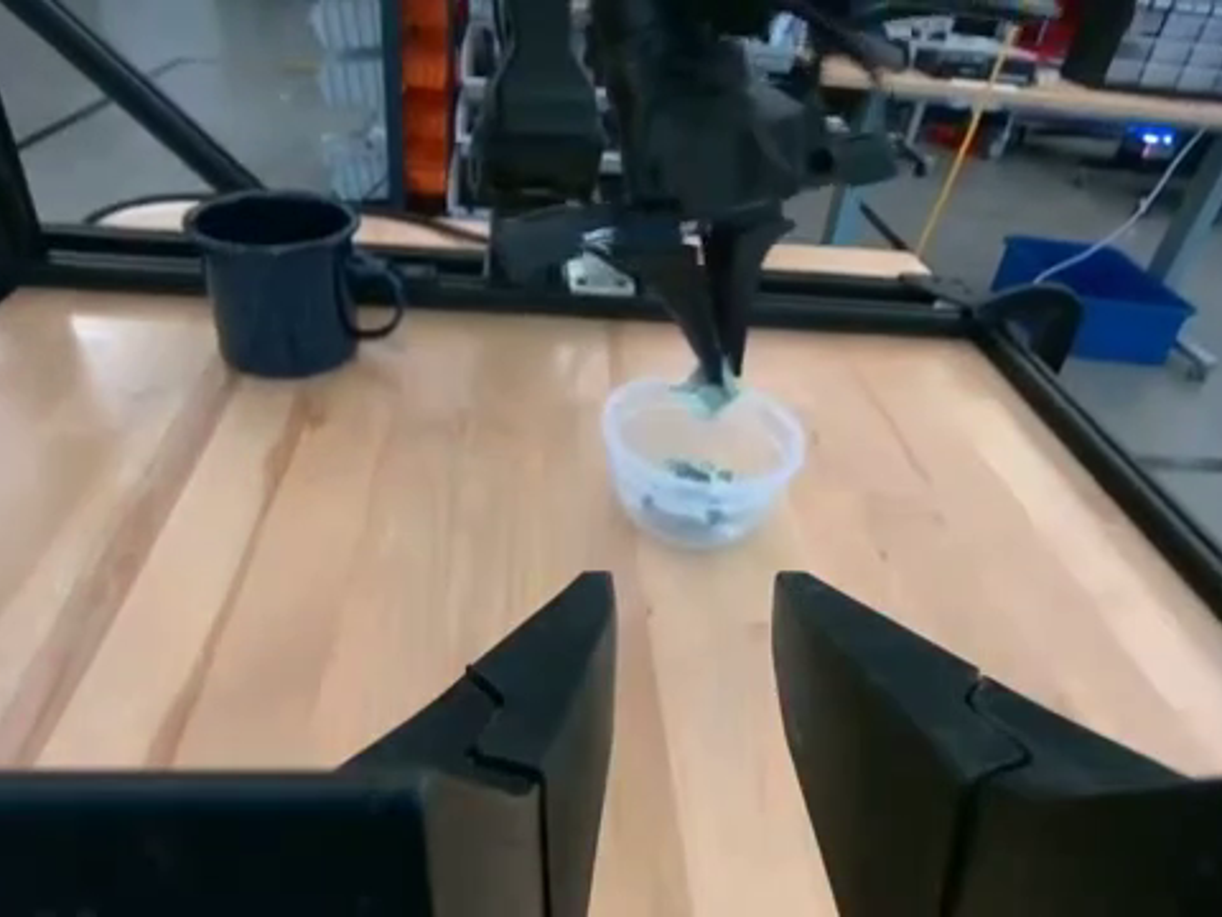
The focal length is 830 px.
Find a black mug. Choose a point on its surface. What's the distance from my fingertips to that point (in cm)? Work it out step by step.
Where the fingertips would meet: at (688, 604), depth ~ 10.9 cm
Black mug: at (286, 258), depth ~ 46.9 cm
Forward = object depth - fingertip depth = 46.9 - 10.9 = 36.0 cm
Right of the fingertips ~ -19.5 cm
Down from the fingertips ~ -13.6 cm
Total distance = sqrt(forward**2 + right**2 + down**2) = sqrt(36.0**2 + (-19.5)**2 + (-13.6)**2) = 43.1 cm
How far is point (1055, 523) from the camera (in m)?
0.472
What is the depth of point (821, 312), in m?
0.637
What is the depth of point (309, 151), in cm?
306.4
